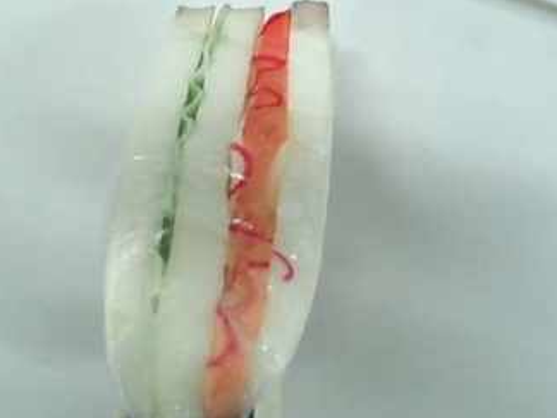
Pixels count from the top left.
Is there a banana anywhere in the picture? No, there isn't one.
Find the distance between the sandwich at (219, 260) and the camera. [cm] 13.9 centimeters
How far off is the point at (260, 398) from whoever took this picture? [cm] 13.6 centimeters
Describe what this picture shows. A sandwich-like item with white layers and green and orange-red fillings, covered in clear shiny wrap, is seen against a plain pale surface.
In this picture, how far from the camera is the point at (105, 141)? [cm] 26.2 centimeters
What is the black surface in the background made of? The surface is pale, not black.
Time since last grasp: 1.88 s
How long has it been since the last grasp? 1.88 s
